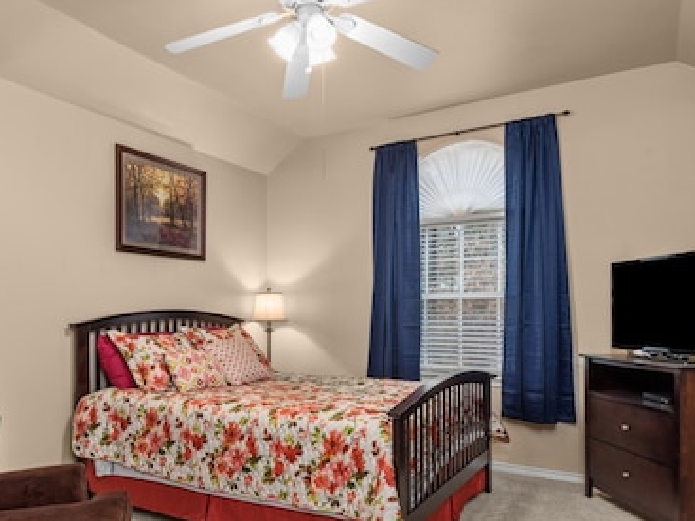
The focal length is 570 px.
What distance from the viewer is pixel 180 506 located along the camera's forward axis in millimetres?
2849

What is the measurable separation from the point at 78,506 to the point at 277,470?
3.10 feet

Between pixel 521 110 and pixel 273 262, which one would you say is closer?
pixel 521 110

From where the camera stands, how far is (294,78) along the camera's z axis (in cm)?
278

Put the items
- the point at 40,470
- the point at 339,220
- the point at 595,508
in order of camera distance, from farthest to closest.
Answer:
1. the point at 339,220
2. the point at 595,508
3. the point at 40,470

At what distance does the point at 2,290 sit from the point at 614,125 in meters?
3.96

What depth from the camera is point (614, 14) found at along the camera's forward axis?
3.28m

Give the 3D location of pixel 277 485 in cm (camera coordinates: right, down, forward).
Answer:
(-33, 105, 252)

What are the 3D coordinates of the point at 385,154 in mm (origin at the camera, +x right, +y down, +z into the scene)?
(282, -849, 4775)

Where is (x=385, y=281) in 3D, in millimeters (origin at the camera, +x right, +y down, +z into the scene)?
(286, 180, 4652)

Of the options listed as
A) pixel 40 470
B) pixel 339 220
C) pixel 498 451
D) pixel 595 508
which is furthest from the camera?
pixel 339 220

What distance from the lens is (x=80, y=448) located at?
309 cm

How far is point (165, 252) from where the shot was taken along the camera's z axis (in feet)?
13.6

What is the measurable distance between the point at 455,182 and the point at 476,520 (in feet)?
8.38

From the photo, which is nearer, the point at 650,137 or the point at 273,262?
the point at 650,137

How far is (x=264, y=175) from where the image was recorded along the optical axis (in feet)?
17.4

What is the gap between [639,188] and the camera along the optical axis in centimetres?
396

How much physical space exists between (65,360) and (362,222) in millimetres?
2625

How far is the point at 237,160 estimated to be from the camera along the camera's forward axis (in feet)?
16.0

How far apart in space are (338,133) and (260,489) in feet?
11.0

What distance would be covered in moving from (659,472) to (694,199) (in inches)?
67.7

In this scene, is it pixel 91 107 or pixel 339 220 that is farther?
pixel 339 220

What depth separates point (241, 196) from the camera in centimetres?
503
